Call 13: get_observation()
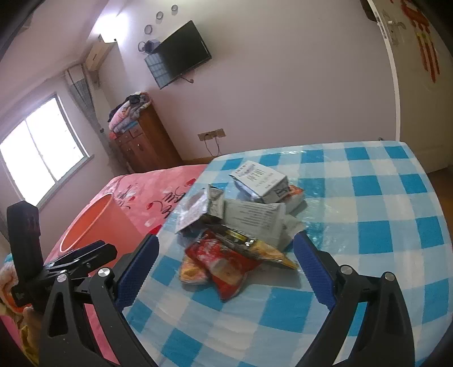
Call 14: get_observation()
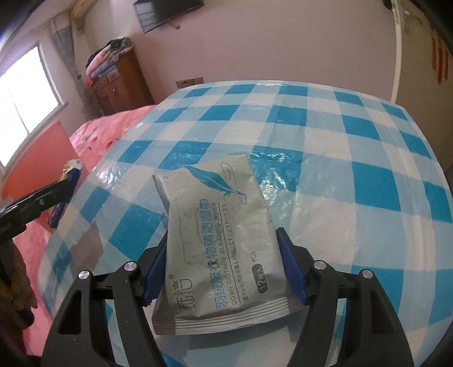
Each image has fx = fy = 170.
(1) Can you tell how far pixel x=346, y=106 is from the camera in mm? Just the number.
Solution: 226
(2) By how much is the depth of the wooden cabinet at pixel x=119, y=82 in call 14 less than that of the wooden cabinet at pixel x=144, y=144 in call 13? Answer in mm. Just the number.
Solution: 545
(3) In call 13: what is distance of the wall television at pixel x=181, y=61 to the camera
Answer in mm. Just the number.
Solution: 1229
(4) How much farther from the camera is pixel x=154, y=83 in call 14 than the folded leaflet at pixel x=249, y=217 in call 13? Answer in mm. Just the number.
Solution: 1395
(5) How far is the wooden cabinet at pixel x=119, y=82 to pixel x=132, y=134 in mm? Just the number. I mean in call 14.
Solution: 1838
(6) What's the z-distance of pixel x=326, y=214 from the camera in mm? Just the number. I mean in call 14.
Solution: 127
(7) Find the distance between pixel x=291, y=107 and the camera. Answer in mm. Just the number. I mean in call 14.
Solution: 241
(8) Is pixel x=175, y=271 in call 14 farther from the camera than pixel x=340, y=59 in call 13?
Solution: No
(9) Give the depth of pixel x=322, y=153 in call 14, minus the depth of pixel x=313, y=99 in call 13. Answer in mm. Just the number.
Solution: -928
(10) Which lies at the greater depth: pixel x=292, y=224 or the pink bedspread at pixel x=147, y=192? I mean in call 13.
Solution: pink bedspread at pixel x=147, y=192
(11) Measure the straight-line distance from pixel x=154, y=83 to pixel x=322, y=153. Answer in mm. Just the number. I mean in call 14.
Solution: 2119
